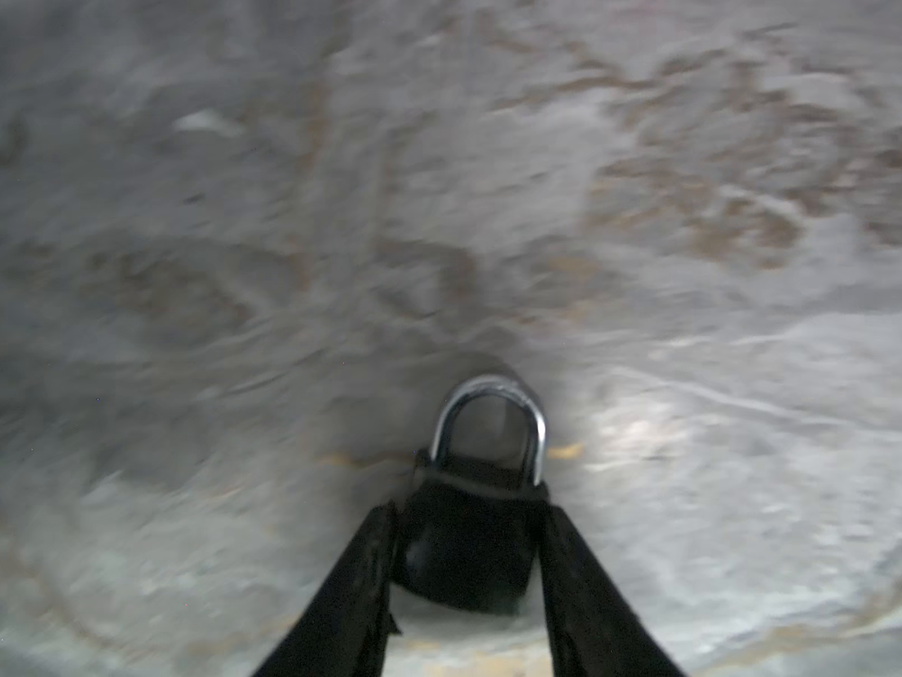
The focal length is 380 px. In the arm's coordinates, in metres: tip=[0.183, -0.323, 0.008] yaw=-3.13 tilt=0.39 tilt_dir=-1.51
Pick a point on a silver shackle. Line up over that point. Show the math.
Silver shackle: at (539, 437)
Spot straight below the gripper: (463, 536)
Error right in the image ≈ 0.018 m
Error up in the image ≈ 0.023 m
Image right, in the arm's axes = (cos(yaw), sin(yaw)) = (cos(-3.13), sin(-3.13)) = (-1.000, -0.012)
Image up, in the arm's axes = (-sin(yaw), cos(yaw)) = (0.012, -1.000)
Move = error right × image right + error up × image up = 0.018 × (-1.000, -0.012) + 0.023 × (0.012, -1.000) = (-0.018, -0.023) m
Goal = tip + move = (0.183, -0.323) + (-0.018, -0.023) = (0.165, -0.346) m
Length of the move = √((-0.018)² + (-0.023)²) = 0.029 m
Lined up before the move (within 0.02 m)? 0.029 ≥ 0.02, so no
